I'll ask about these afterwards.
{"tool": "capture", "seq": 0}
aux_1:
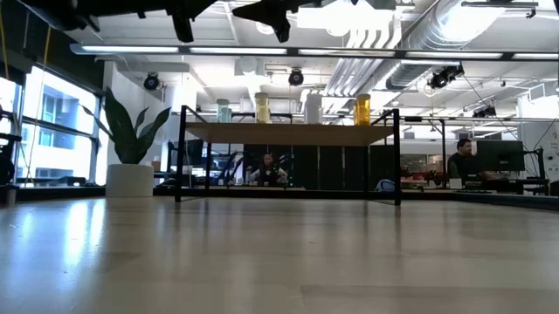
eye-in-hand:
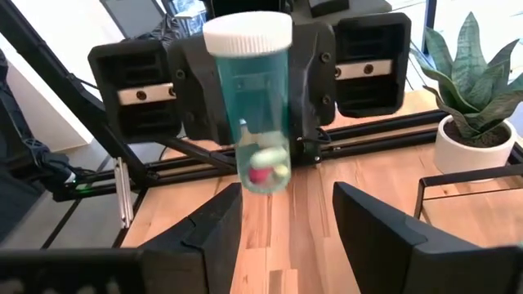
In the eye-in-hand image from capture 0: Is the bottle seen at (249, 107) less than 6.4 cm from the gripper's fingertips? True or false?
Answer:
True.
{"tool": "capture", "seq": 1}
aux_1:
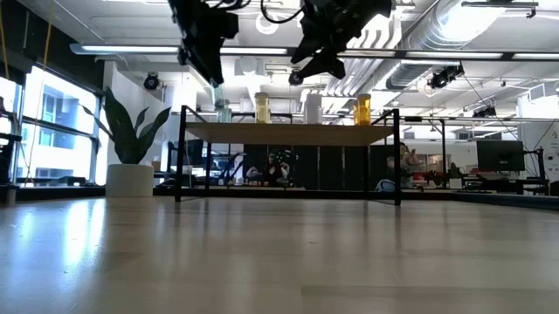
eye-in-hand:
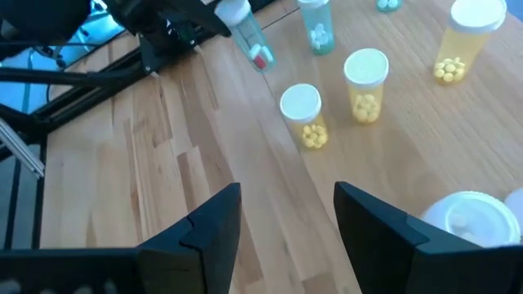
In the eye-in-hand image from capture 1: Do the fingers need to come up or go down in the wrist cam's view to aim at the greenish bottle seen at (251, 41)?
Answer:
Up.
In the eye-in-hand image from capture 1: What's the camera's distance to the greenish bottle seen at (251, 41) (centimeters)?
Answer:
23.6 cm.
